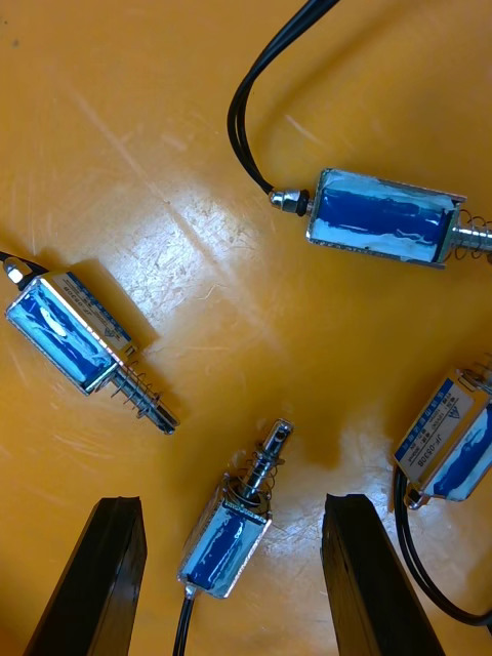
what is distance between the spot at (451, 350) and the spot at (272, 502)
Give it in inches. A rough figure will do. approximately 3 inches
What distance separates the spot at (17, 411) from the spot at (395, 304)? Give it in inches. A rough figure will do. approximately 5 inches
The spot at (451, 350) is how far from the camera? Give it in inches. A rough figure will do. approximately 4 inches
